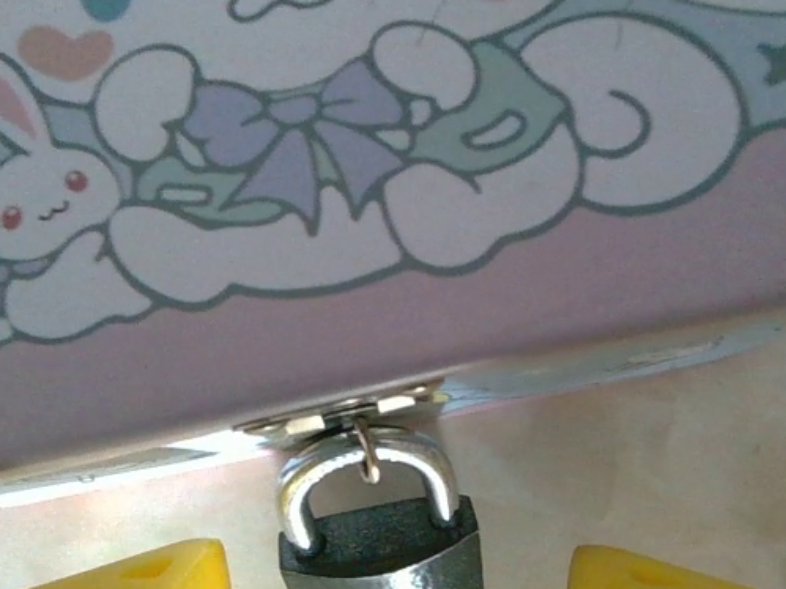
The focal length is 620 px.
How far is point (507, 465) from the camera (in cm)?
12.3
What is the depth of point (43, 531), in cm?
12.3
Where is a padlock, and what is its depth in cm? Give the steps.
Pixel: (383, 580)
Edge pixels: (279, 560), (475, 524)
Span in the image = √((475 − 279)² + (560 − 524)²) = 199 px
Actual span ≈ 3.0 cm
Distance from the camera = focal length × actual span / span in the image = 620 × 3.0 / 199 = 9.3 cm
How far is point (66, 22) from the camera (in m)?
0.058
